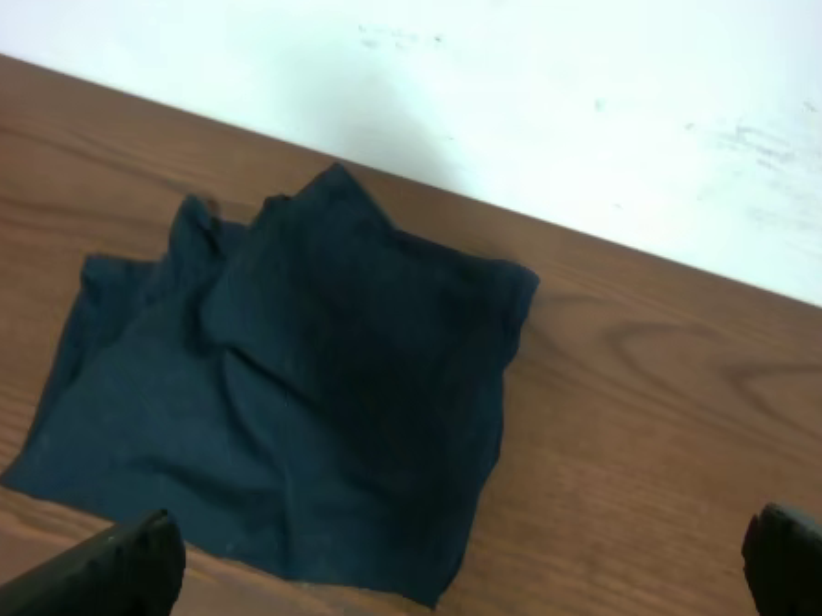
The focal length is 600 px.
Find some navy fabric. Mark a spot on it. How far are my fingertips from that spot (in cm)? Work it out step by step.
Where the fingertips would meet: at (460, 538), depth ≈ 9.5 cm
Navy fabric: at (271, 399), depth ≈ 37.9 cm
Forward = object depth - fingertip depth = 37.9 - 9.5 = 28.4 cm
Right of the fingertips ≈ -12.3 cm
Down from the fingertips ≈ 1.3 cm
Distance = sqrt(forward^2 + right^2 + down^2) = sqrt(28.4^2 + (-12.3)^2 + 1.3^2) = 31.0 cm
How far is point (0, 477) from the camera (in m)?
0.35
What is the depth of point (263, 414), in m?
0.38
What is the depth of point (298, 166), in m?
0.52
